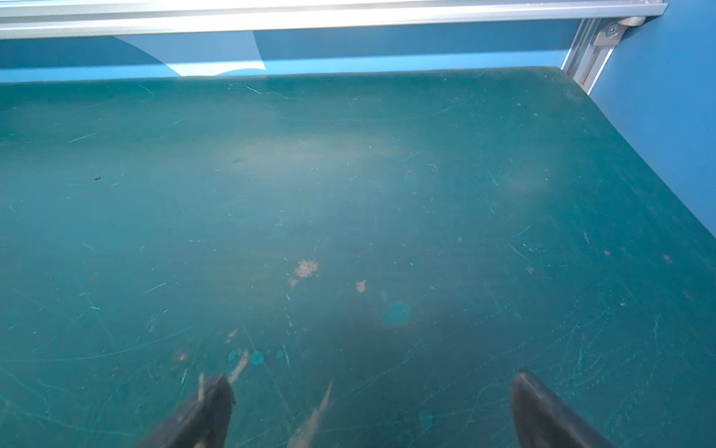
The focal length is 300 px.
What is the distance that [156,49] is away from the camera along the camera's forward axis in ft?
1.260

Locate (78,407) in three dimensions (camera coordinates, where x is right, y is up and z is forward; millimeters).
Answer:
(-148, -91, 162)

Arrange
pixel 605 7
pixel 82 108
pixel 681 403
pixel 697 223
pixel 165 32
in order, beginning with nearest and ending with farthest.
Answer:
pixel 681 403 < pixel 697 223 < pixel 605 7 < pixel 165 32 < pixel 82 108

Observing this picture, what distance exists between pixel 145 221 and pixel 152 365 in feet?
0.381

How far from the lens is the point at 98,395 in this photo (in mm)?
165

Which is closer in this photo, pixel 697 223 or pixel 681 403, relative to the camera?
pixel 681 403

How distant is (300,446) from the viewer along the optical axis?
0.484ft

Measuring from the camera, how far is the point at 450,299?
0.192 meters

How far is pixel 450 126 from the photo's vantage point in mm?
308

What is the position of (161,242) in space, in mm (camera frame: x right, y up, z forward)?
(-148, -13, 227)

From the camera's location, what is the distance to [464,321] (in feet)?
0.599

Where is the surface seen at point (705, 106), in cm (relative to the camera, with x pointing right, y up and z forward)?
(28.7, 9.0, 23.7)

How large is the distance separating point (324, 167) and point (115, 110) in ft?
0.891

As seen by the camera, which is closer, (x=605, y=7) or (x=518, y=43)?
(x=605, y=7)

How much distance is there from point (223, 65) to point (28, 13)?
0.628 feet

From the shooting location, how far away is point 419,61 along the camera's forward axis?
1.251 ft

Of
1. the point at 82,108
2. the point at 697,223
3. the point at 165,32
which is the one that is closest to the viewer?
the point at 697,223

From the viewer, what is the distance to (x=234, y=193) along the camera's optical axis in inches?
10.12

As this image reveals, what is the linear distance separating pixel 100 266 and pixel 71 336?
0.157ft

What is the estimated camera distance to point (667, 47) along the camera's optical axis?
0.894 ft

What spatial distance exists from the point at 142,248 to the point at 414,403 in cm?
21.4

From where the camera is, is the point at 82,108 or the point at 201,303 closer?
the point at 201,303

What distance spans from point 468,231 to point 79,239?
297 mm
